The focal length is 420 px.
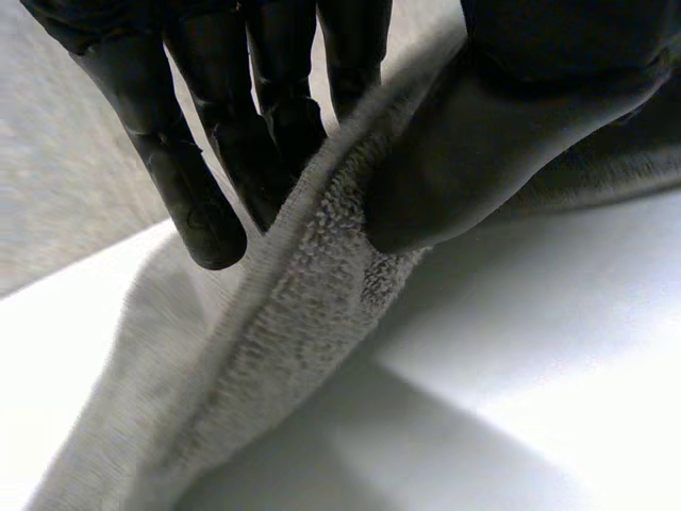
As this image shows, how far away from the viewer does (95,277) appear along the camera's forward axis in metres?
0.46

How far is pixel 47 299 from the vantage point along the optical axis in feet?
1.44

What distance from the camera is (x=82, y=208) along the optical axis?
1.728 ft

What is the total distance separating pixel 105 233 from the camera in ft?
1.80

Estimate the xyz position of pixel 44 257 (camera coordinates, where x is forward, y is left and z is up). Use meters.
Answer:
(0.510, 0.367, 0.002)

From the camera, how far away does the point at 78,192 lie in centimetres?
52.2

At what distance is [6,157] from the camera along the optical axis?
0.47m

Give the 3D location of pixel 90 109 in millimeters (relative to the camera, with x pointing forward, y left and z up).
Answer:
(515, 312, 187)

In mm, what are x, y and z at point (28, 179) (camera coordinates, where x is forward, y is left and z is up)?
(489, 370, 94)

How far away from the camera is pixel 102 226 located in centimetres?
54.4

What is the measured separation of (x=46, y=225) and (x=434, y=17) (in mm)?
776

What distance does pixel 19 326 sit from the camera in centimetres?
39.4

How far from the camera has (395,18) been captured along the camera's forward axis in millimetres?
778

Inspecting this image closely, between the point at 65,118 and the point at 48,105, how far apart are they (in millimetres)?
20
